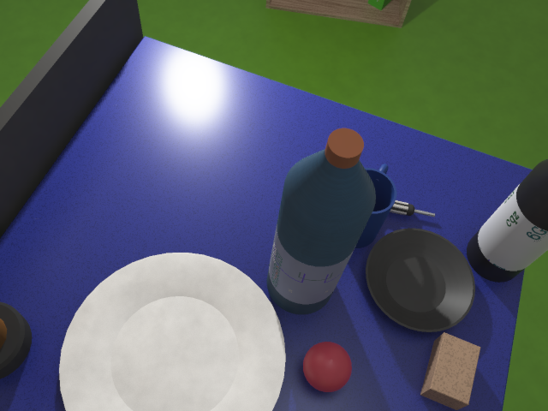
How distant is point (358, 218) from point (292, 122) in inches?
15.04

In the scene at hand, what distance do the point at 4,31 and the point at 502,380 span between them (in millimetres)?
2066

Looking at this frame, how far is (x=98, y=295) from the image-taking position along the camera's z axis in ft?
2.23

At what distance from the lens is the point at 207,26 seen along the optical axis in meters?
2.15

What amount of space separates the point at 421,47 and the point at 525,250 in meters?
1.69

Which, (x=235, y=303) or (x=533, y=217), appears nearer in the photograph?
(x=533, y=217)

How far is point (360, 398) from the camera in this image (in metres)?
0.66

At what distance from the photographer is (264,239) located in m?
0.75

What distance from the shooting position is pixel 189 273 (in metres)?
0.71

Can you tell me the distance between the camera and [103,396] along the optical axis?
62.8 cm

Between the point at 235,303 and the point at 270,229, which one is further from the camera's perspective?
the point at 270,229

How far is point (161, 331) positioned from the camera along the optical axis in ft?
2.21

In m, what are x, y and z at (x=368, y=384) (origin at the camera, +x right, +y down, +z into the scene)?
(0.114, 0.216, 0.667)

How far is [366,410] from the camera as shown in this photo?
25.69 inches

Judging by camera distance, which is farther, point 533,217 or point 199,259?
point 199,259

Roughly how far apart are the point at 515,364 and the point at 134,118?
51.74 inches

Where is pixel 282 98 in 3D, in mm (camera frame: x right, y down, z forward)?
(13, -170, 876)
